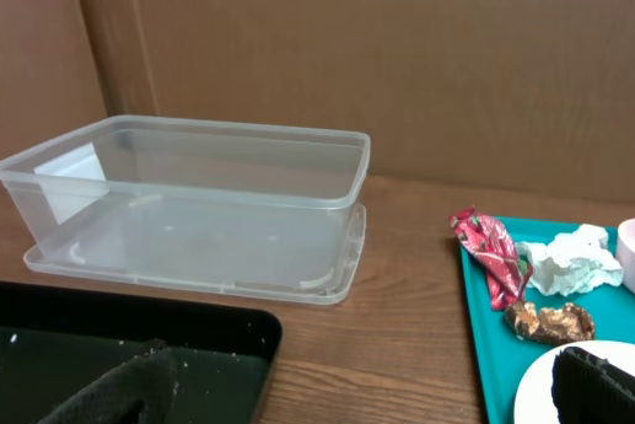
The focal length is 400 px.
What's the fingertip-to-target distance if the target is the teal tray at x=630, y=321 in inches? Reply in plain English. -> Distance from the fingertips to the teal tray at x=630, y=321: 14.1 in.
Identify whether the black tray at x=54, y=336 is left or right of the gripper in the image. Reply in plain English. -> The lateral correction needed for the black tray at x=54, y=336 is to the left.
distance left right from fingers to the white napkin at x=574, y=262 in inches? Reply in plain English. -> For the fingers to line up with the white napkin, the hand should shift 7.5 in right.
How far is the red wrapper in front of your fingers, counting only the gripper's forward direction in inches? Reply in plain English. -> Depth-wise, along the approach, the red wrapper lies in front of the fingers by 12.4 in.
What is the remaining forward travel for the fingers to reach the black tray at x=54, y=336 in inches? Reply in plain English. -> Moving straight along its axis, the tool tip reaches the level of the black tray at x=54, y=336 after 6.6 in.
Identify whether the red wrapper is left or right of the gripper in the image. Reply in plain English. -> To reach the red wrapper, the hand has to go right.
